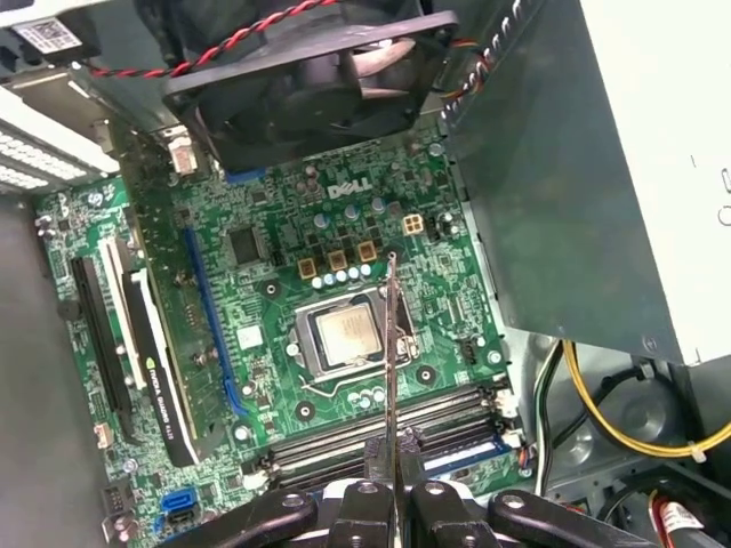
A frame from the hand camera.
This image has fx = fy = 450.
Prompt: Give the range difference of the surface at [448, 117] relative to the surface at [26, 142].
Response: Roughly 8.3 centimetres.

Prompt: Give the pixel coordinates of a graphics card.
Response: [154, 364]

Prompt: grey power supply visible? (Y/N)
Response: Y.

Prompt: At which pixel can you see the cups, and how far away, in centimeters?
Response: I'd need a view that shows the cups, and this one doesn't.

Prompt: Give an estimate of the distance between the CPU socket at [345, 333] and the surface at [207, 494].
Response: Roughly 12.4 centimetres.

